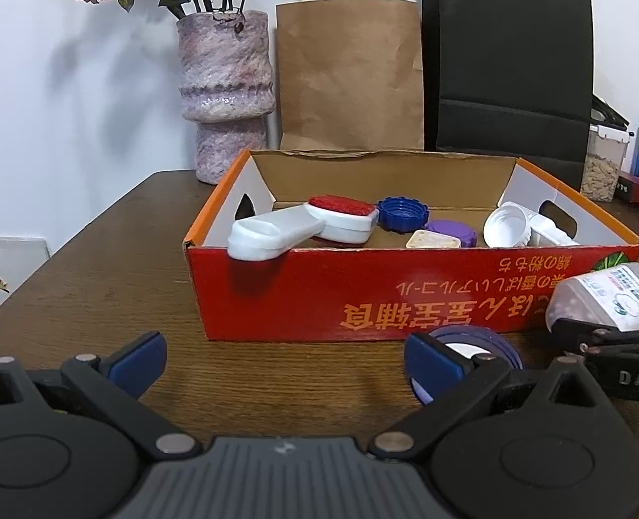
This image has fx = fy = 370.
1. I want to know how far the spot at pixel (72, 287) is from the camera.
It's 0.276 m away.
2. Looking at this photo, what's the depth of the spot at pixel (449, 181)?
The depth is 0.413 m.
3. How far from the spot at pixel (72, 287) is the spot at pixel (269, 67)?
~0.371 m
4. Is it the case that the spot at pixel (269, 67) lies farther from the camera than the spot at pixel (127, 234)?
yes
